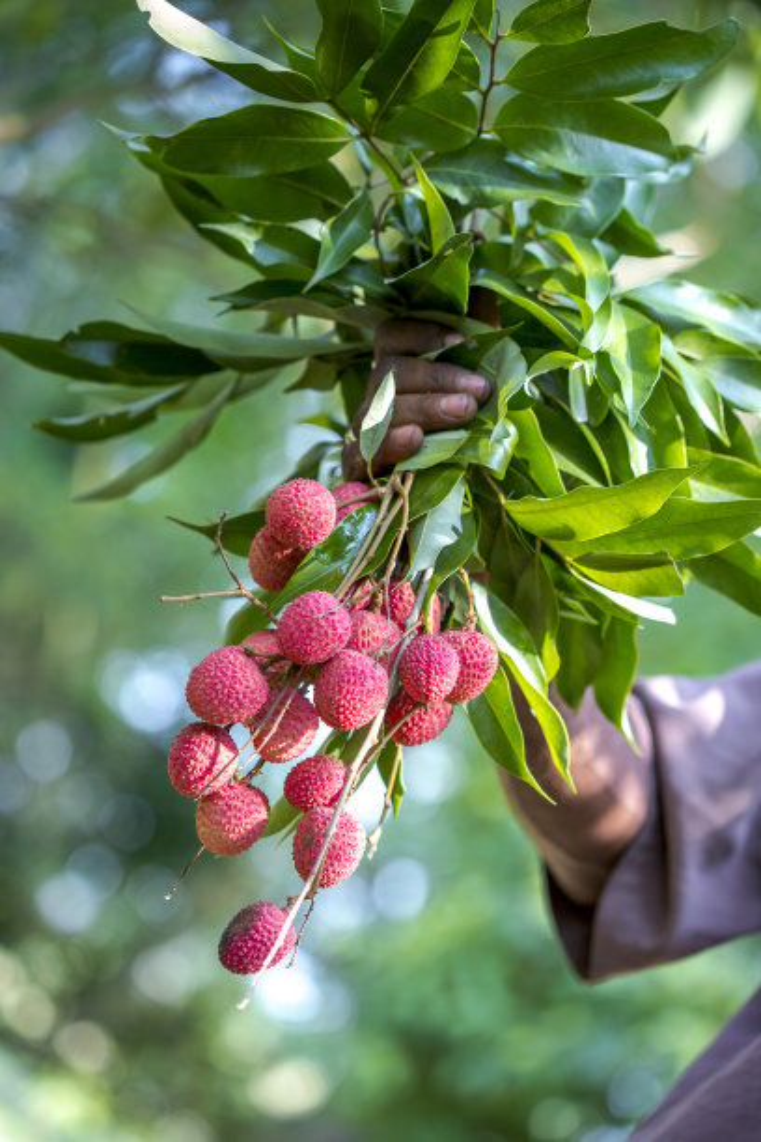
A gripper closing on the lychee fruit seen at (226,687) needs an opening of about 3 centimeters.
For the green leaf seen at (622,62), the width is 3 centimeters.
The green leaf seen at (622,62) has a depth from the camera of 81 centimeters.
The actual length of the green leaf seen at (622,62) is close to 11 centimeters.
